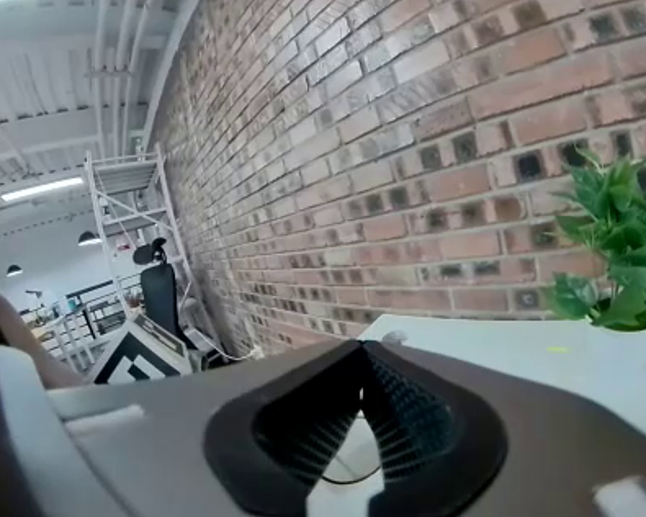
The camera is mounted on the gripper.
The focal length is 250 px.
<question>Is the spot at pixel (349, 33) or the spot at pixel (298, 152) the nearer one?</question>
<answer>The spot at pixel (349, 33).</answer>
<question>Which would the camera see as farther away: the spot at pixel (457, 159) or the spot at pixel (321, 64)?</question>
<answer>The spot at pixel (321, 64).</answer>
<question>Estimate the true distance between the spot at pixel (349, 33) and the spot at pixel (321, 288). In cm, please.</question>
<answer>71.3 cm.</answer>
<question>How far from the camera would you say the spot at pixel (321, 288) is? In cm, please.</question>
<answer>80.3 cm.</answer>
<question>Can you tell me whether the spot at pixel (223, 164) or the spot at pixel (167, 118) is closer to the camera?</question>
<answer>The spot at pixel (223, 164).</answer>
<question>How far do you reckon the spot at pixel (321, 64) is from the spot at pixel (167, 118)? In cm, please.</question>
<answer>172.2 cm.</answer>
